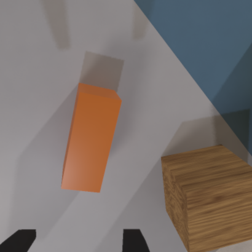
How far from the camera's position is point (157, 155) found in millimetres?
230

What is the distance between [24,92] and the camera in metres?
0.193

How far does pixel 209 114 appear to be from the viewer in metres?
0.226

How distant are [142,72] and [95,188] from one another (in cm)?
9.5

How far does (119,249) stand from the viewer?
0.840 feet

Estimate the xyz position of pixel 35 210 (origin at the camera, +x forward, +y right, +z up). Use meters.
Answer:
(0.226, -0.077, -0.073)

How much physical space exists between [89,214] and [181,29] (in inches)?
6.92

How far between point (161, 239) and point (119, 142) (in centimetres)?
11.7

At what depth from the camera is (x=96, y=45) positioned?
0.192 m

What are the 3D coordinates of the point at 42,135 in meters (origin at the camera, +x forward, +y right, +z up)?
(0.206, -0.065, -0.007)

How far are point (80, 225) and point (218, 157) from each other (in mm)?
137

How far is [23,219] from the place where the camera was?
0.226 m

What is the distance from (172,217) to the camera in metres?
0.230

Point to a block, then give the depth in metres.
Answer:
[90, 137], 0.176 metres

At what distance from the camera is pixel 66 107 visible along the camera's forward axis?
0.663ft
